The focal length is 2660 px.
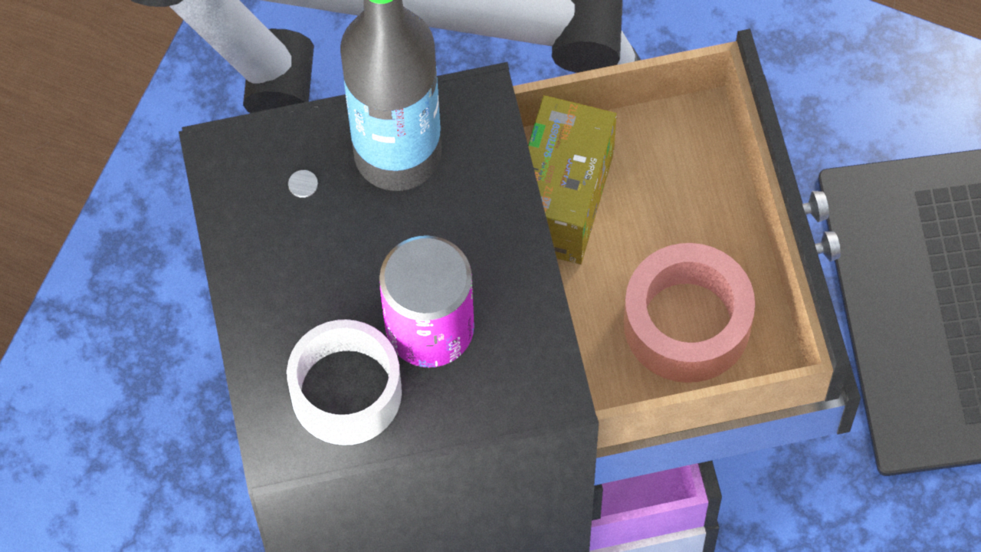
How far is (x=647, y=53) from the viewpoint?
2.886 metres

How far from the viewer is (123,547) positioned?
2.668m

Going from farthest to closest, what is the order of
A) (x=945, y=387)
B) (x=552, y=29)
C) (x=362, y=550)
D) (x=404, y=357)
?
(x=945, y=387) → (x=552, y=29) → (x=362, y=550) → (x=404, y=357)

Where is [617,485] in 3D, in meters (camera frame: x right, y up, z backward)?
(0.123, -0.203, -2.577)

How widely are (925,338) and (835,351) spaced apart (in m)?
0.527

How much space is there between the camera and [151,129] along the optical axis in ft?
9.371

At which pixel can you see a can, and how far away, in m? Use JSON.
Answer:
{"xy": [428, 300], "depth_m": 2.127}

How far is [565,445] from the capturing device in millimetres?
2233

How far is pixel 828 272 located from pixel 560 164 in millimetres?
562

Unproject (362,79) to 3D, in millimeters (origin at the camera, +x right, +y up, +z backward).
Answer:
(-102, 156, -2117)

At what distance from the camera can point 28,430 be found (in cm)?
271.9

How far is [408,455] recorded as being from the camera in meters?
2.190

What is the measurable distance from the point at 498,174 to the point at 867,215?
24.92 inches

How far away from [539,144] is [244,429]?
14.30 inches

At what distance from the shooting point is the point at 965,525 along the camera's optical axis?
2667 mm

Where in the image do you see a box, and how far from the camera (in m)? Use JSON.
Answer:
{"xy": [571, 169], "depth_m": 2.307}

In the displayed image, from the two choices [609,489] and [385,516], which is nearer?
[385,516]

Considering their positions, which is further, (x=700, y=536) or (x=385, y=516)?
(x=700, y=536)

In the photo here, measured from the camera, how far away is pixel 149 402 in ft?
8.957
